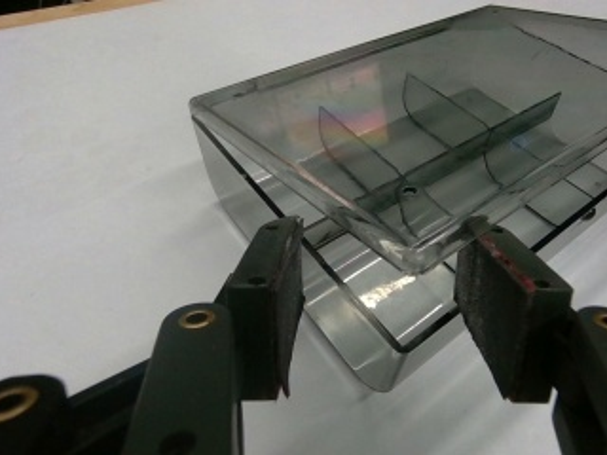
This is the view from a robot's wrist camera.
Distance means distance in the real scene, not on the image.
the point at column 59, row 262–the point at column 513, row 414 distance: 183 millimetres
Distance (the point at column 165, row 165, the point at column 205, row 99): 57 millimetres
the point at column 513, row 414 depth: 134 millimetres
